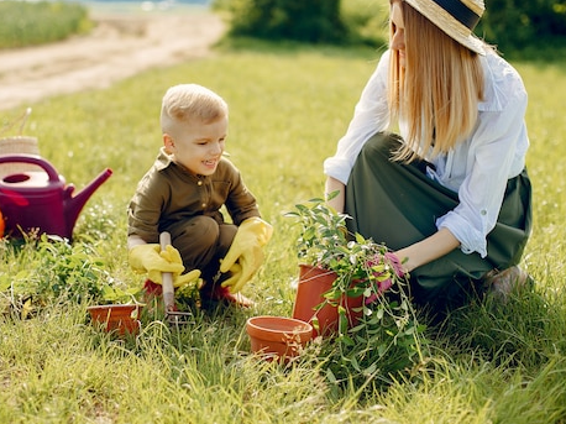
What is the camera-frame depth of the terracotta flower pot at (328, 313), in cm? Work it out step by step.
Edge pixels: (317, 267), (317, 335)
Actual size parallel to the image plane ~ 26.4 cm
Size in pixels = 335 - 267 = 68 px
Focal length ~ 670 px
Depth = focal length * actual size / size in pixels = 670 * 26.4 / 68 = 260.1 cm
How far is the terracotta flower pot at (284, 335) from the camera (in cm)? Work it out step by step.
Edge pixels: (245, 329), (313, 337)
Actual size parallel to the image plane ~ 24.7 cm
Size in pixels = sqrt((313 - 245)**2 + (337 - 329)**2) = 68 px
Depth = focal length * actual size / size in pixels = 670 * 24.7 / 68 = 243.4 cm
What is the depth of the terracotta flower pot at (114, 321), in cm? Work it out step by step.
Edge pixels: (87, 311), (140, 311)
Actual size parallel to the image plane ~ 21.3 cm
Size in pixels = 140 - 87 = 53 px
Depth = focal length * actual size / size in pixels = 670 * 21.3 / 53 = 269.3 cm
